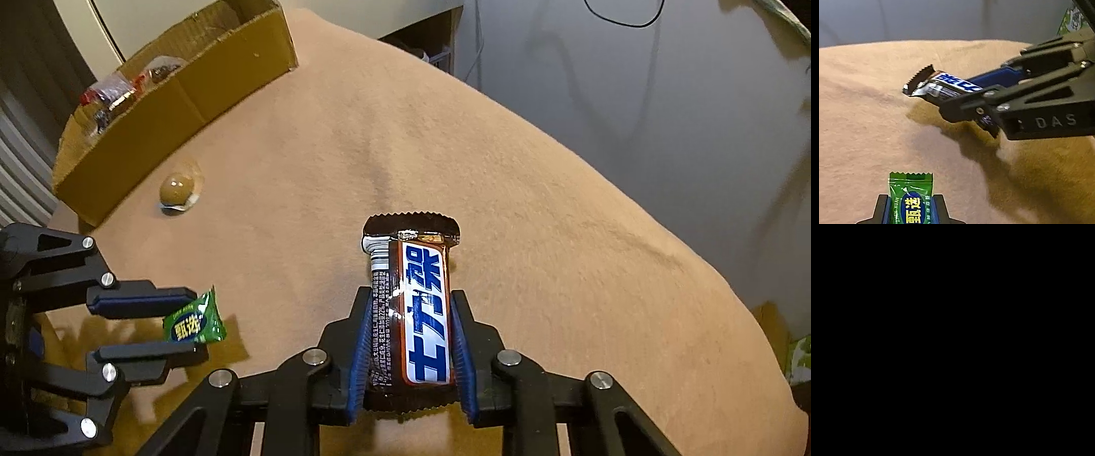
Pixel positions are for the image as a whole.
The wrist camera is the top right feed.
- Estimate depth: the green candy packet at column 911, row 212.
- about 110 mm
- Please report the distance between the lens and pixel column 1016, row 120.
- about 112 mm
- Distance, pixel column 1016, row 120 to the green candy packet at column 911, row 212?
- about 70 mm
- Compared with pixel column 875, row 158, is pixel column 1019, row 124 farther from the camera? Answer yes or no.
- no
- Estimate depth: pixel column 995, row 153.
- about 192 mm
